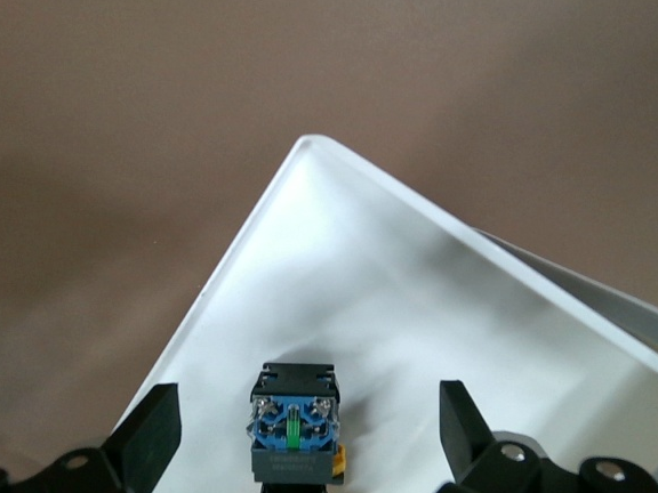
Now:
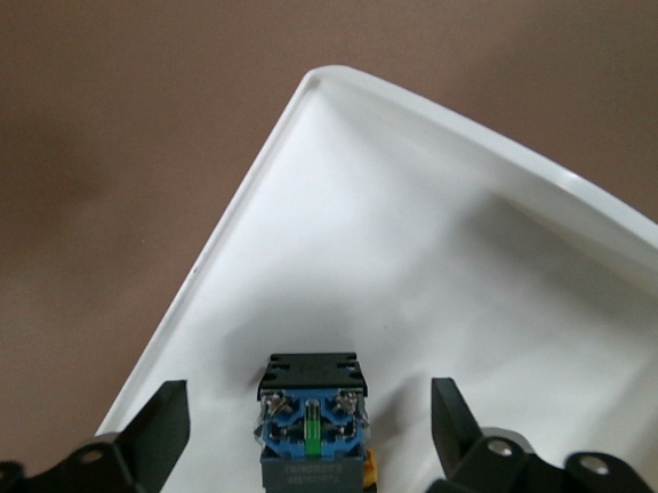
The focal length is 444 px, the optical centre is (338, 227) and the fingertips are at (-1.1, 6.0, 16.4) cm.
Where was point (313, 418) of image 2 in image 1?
[294, 419]
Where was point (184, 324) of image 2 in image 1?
[193, 336]
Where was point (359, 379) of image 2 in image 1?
[332, 389]
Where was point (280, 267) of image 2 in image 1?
[273, 292]
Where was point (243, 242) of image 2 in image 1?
[243, 271]
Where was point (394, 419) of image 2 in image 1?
[364, 420]
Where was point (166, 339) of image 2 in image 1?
[178, 347]
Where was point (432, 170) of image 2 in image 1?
[402, 218]
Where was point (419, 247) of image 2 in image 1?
[390, 279]
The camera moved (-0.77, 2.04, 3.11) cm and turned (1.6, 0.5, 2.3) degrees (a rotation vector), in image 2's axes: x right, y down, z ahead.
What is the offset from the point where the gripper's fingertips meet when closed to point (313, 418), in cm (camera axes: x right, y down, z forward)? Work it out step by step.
In image 1: (294, 419)
Lens distortion: small
Without the rotation = (294, 419) rotated by (-1.6, -0.5, -2.3) degrees = (298, 436)
Parallax in y = 436 - 418 = 18 px
Pixels from centre = 436 - 227 = 209 px
Depth = (focal length * move down - pixels from centre * move ahead) / parallax = (444 * 2.04 - 209 * 3.11) / 18 = (905.76 - 649.99) / 18 = 255.77 / 18 = 14.2 cm
Right of the camera = (x - centre x) * depth / focal length = (313 - 338) * 14.2 / 444 = -0.8 cm
Down from the camera = (y - centre y) * depth / focal length = (418 - 227) * 14.2 / 444 = 6.1 cm
Offset = (right, down, depth) - fingertips = (-0.8, 6.1, 14.2) - (-1.1, 6.0, 16.4) = (0.3, 0.1, -2.2) cm
Between the fingers? yes
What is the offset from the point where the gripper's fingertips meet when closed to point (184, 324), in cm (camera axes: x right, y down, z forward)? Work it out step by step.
In image 1: (193, 336)
Lens distortion: small
Without the rotation = (193, 336) rotated by (-1.6, -0.5, -2.3) degrees = (192, 355)
Parallax in y = 355 - 324 = 31 px
Pixels from centre = 355 - 227 = 128 px
Depth = (focal length * move down - pixels from centre * move ahead) / parallax = (444 * 2.04 - 128 * 3.11) / 31 = (905.76 - 398.08) / 31 = 507.68 / 31 = 16.4 cm
Right of the camera = (x - centre x) * depth / focal length = (184 - 338) * 16.4 / 444 = -5.7 cm
Down from the camera = (y - centre y) * depth / focal length = (324 - 227) * 16.4 / 444 = 3.6 cm
Offset = (right, down, depth) - fingertips = (-5.7, 3.6, 16.4) - (-1.1, 6.0, 16.4) = (-4.6, -2.4, 0.0) cm
Between the fingers? no
